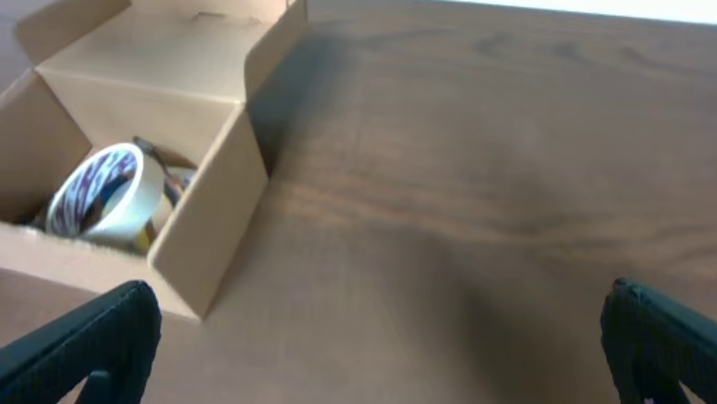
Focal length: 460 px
- what's the side-to-side gap from the fingers to the tape roll
(in cm)
- That's 21.4 centimetres left.
